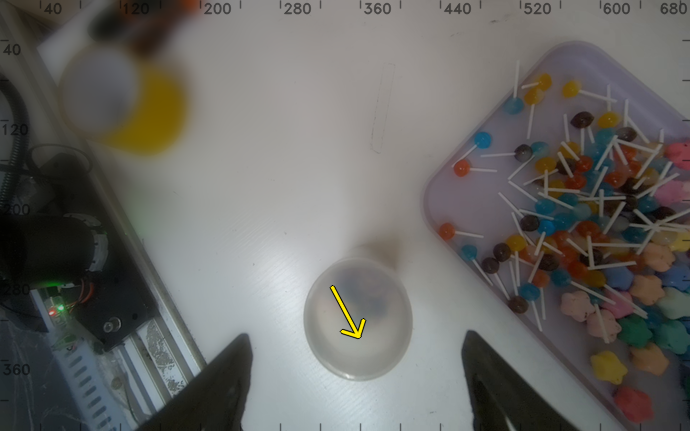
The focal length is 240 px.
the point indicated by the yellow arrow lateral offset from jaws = right 0.3 centimetres
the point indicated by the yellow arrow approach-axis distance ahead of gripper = 1.8 centimetres
